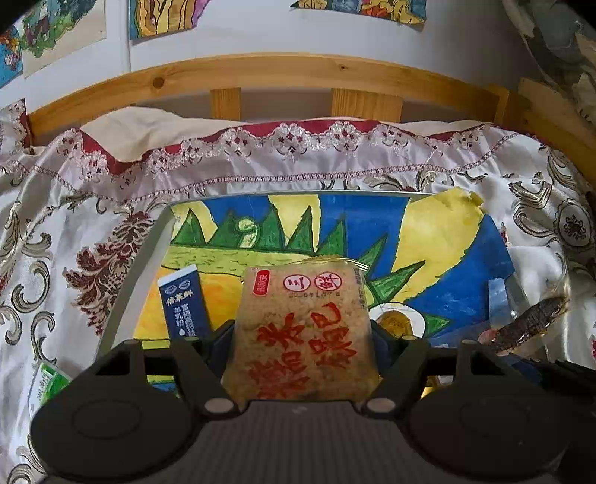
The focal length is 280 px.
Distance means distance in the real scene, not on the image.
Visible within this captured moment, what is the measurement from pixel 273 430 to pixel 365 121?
1.220 feet

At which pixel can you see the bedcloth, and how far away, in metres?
(74, 209), 0.298 metres

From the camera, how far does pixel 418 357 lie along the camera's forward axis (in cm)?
8.4

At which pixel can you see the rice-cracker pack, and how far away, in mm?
[302, 328], 133 mm

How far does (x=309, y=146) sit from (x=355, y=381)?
0.946 ft

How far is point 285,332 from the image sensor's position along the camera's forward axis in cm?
13.1

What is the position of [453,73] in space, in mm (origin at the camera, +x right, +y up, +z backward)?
(298, 360, -384)

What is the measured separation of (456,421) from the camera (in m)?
0.05

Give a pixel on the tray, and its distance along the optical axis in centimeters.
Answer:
(157,238), 27.7 centimeters

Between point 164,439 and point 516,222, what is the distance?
0.34 metres

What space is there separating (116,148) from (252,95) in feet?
0.72

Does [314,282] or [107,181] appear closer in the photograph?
[314,282]

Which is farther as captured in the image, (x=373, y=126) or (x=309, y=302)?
(x=373, y=126)

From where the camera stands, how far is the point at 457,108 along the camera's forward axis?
38.1cm

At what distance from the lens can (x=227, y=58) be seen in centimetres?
32.0

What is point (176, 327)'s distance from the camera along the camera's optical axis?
8.60 inches

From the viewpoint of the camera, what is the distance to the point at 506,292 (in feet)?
0.64

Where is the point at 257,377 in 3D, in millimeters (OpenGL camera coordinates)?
(-19, -53, -115)

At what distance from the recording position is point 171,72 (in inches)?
12.59

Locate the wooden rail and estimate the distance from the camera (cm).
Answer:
[260, 71], 34.0 cm
